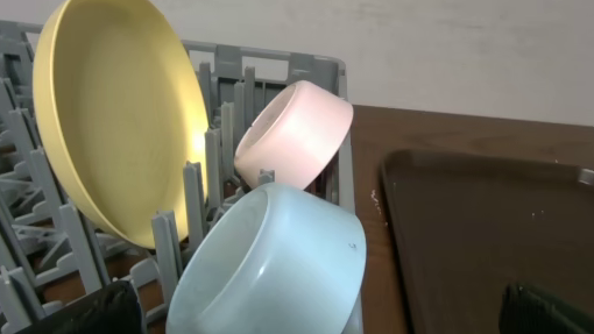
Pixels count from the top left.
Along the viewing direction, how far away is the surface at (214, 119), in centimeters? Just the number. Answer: 50.0
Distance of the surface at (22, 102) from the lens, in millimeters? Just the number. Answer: 492
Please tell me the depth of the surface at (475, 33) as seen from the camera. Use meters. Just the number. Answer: 0.539
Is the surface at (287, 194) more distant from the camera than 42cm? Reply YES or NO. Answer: NO
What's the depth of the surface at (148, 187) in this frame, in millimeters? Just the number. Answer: 295
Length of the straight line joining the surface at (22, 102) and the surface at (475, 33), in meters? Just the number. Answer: 0.620
